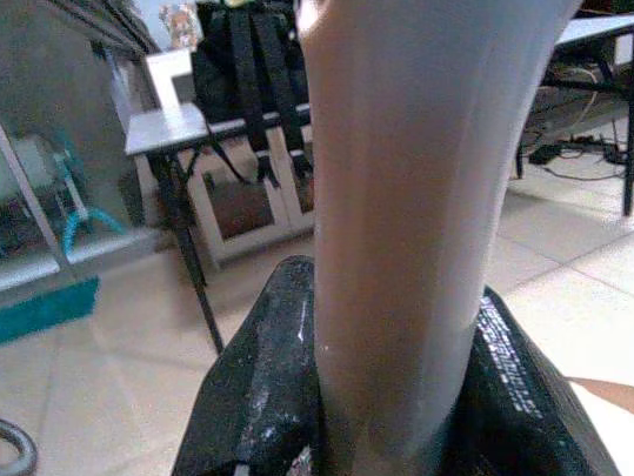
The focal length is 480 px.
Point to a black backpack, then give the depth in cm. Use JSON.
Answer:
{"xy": [246, 64], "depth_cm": 94.1}

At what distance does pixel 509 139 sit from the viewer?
0.063 meters

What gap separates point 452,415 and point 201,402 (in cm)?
3.6

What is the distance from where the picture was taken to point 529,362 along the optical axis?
0.063 m

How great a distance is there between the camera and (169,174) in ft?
3.552

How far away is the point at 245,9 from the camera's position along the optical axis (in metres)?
0.925

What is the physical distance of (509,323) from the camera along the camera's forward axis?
0.258ft

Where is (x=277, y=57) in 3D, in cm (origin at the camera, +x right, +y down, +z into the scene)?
(-7.8, -35.7, 94.7)

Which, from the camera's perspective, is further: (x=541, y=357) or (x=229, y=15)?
(x=229, y=15)

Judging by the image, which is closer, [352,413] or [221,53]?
[352,413]

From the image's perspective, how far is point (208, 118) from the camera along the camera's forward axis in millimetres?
1076

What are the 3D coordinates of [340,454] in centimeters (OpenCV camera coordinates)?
(0.3, 2.9, 6.5)

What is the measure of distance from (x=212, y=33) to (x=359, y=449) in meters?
1.017

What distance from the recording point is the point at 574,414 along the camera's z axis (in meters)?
0.056

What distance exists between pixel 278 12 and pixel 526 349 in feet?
3.320

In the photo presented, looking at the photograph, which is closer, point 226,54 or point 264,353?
point 264,353

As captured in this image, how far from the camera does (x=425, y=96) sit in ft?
0.177

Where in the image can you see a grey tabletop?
(175, 129)
